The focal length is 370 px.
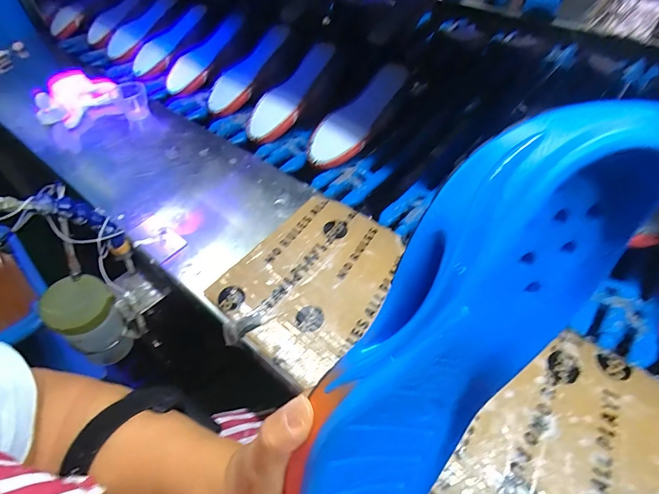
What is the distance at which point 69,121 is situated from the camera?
70.7cm

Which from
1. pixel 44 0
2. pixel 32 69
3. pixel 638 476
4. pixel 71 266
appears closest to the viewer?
pixel 638 476

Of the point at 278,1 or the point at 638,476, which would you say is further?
the point at 278,1

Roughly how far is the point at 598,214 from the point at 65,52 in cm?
128.6

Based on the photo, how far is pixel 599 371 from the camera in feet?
1.250

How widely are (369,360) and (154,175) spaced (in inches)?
22.72

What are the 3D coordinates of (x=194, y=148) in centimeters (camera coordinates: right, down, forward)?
(-23.7, -17.2, 65.5)

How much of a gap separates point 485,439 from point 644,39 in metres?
1.021

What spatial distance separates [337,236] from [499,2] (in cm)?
96.1

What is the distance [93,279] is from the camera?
0.482m

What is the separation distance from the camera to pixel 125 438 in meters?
0.251

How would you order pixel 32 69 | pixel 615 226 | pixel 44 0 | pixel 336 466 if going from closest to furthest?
pixel 615 226
pixel 336 466
pixel 32 69
pixel 44 0

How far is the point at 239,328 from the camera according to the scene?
16.91 inches

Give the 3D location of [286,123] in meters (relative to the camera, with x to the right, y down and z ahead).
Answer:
(-0.082, -0.232, 0.701)

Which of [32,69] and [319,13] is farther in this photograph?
[319,13]

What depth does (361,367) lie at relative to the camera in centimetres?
17.6

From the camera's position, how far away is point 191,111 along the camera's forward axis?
31.28 inches

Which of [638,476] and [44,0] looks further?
[44,0]

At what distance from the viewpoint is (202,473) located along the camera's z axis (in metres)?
0.228

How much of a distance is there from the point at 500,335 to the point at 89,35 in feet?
4.337

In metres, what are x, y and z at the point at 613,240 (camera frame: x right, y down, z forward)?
(0.128, -0.003, 0.168)

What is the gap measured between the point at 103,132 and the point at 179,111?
0.502ft

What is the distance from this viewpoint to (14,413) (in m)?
0.233
